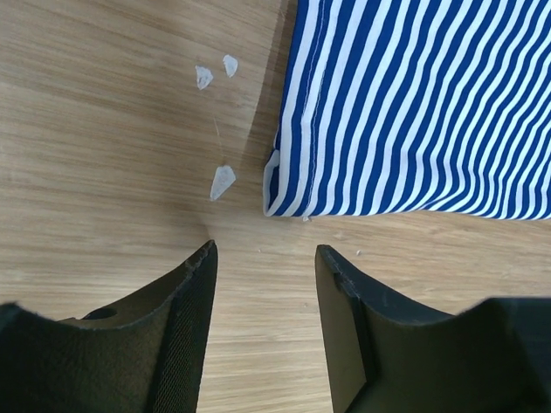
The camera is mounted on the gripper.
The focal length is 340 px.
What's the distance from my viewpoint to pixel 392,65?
Approximately 5.5 inches.
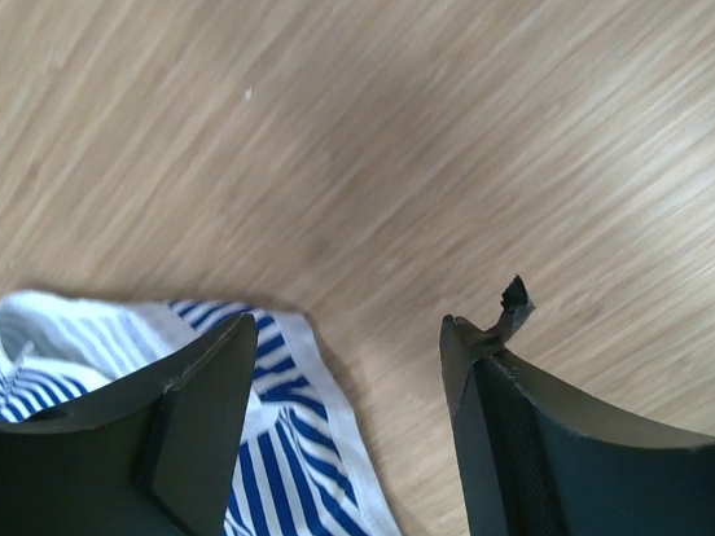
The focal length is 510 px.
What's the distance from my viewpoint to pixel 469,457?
Approximately 4.5 inches.
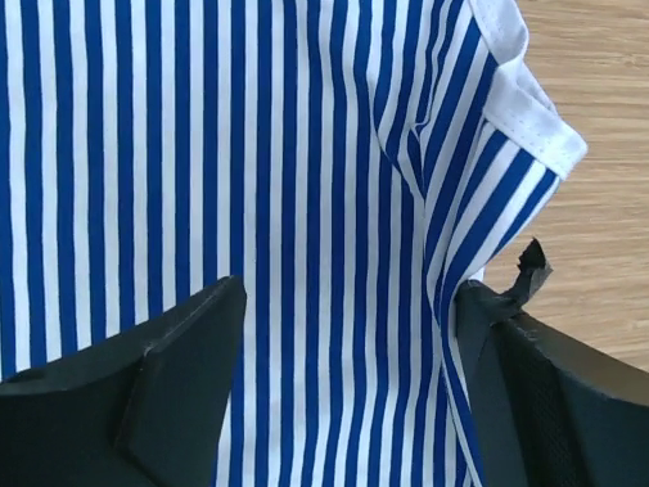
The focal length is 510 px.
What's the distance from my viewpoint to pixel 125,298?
Approximately 7.3 inches.
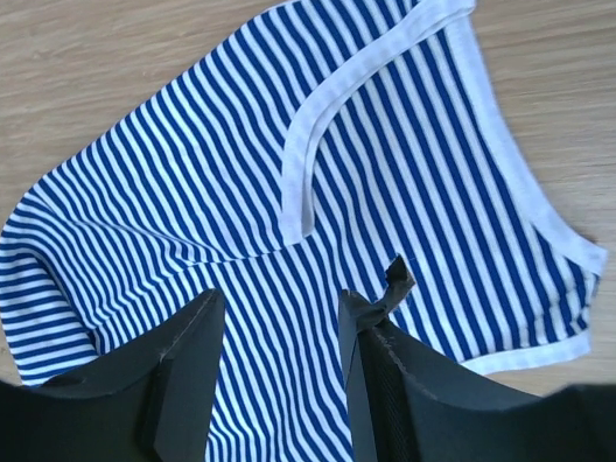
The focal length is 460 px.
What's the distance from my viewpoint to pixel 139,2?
Approximately 11.3 inches.
